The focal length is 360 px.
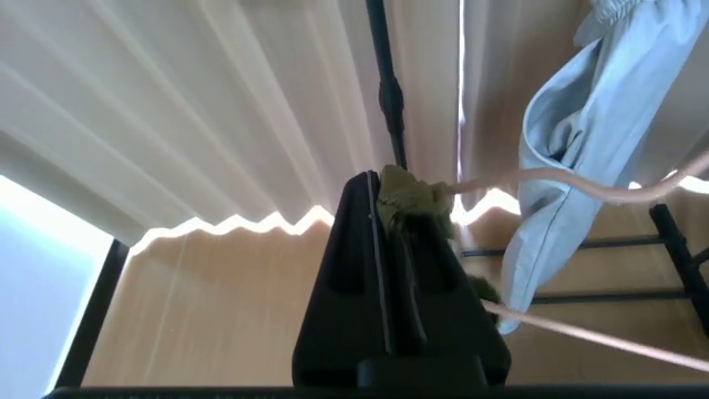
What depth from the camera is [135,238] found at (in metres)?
1.492

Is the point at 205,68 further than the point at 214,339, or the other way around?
the point at 214,339

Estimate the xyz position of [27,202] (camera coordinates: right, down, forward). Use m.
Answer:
(-1.096, 0.008, 1.231)

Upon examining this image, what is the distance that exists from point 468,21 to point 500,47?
9.4 cm

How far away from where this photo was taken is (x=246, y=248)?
1.440 metres

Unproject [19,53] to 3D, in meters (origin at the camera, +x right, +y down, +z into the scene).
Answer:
(-0.635, -0.281, 0.700)

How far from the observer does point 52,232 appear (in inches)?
53.30

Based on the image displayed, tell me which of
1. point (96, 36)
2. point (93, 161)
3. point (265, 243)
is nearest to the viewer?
point (96, 36)

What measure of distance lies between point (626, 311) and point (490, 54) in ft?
2.822

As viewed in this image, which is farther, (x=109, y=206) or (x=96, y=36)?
(x=109, y=206)

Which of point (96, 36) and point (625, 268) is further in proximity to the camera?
point (625, 268)

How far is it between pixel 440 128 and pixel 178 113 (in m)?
0.630

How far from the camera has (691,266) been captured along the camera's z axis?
1.048 m

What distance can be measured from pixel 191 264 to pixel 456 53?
1260 mm

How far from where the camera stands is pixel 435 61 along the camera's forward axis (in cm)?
75.6

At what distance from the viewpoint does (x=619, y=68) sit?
0.404 metres

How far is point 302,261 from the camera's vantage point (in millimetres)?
1359

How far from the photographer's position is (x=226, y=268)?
4.657ft

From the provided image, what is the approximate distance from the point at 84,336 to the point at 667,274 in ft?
6.490

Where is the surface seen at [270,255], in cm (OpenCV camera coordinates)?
(-30.4, 21.3, 140.1)

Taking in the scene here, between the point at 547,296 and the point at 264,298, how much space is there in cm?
94.5

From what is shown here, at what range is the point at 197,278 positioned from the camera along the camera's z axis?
1432 mm

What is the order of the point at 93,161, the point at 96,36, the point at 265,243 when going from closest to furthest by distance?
the point at 96,36
the point at 93,161
the point at 265,243
